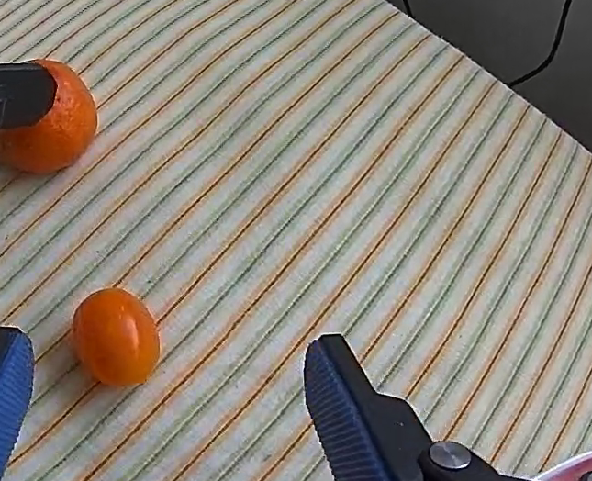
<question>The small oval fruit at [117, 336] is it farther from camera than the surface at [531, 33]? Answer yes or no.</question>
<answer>No.</answer>
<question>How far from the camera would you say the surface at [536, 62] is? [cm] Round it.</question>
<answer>Estimated at 38cm.</answer>
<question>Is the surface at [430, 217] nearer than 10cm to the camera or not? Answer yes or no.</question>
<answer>No.</answer>
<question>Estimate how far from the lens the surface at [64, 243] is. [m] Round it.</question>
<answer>Around 0.17m.</answer>
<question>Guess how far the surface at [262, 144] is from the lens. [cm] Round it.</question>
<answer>Estimated at 20cm.</answer>
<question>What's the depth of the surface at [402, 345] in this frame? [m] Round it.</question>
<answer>Approximately 0.18m.</answer>
